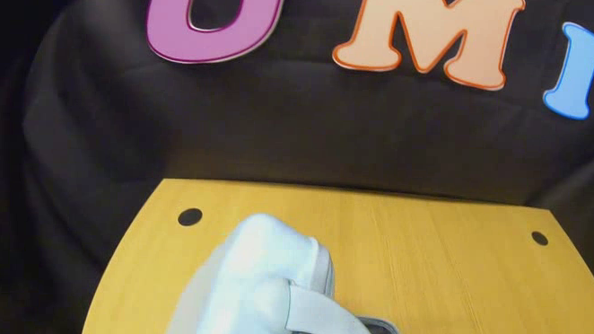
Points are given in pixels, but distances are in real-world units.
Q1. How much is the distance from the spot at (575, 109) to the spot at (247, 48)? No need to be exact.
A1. 680 mm

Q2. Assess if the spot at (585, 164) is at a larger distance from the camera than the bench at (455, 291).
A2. yes

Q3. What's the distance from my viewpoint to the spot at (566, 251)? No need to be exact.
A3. 454 mm

